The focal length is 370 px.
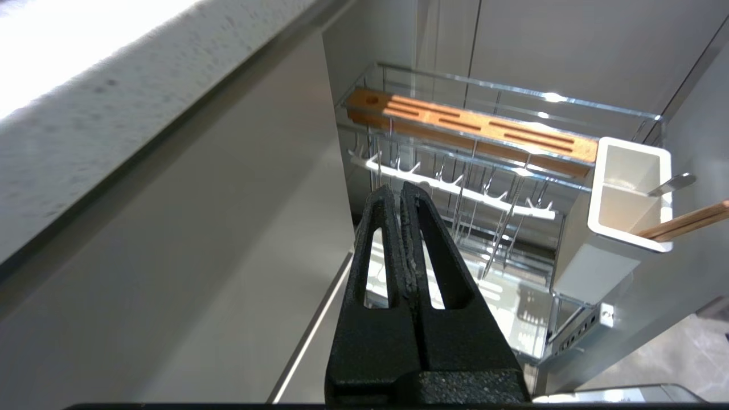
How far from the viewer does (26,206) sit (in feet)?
0.440

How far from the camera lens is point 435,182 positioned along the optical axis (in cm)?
56.1

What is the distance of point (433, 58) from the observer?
0.677 metres

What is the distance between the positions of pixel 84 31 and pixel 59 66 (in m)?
0.029

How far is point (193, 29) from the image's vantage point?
0.178m

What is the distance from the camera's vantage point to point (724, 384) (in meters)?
0.768

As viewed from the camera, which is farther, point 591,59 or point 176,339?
point 591,59

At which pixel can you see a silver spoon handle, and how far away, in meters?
[674, 183], 0.389 meters

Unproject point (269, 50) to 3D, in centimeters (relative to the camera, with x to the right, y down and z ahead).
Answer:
(-7.0, -11.9, 27.5)

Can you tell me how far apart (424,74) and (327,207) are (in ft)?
1.183

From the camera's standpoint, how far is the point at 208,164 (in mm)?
241

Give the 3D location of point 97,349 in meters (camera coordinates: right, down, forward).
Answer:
(-0.147, 0.078, 0.204)

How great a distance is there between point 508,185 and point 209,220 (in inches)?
17.53

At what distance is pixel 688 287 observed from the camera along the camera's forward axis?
37.5 centimetres

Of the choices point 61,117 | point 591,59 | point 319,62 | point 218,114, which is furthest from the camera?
point 591,59

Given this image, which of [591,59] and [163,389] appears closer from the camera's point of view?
[163,389]

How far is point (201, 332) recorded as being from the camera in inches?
11.27

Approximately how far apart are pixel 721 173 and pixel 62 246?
0.550 metres
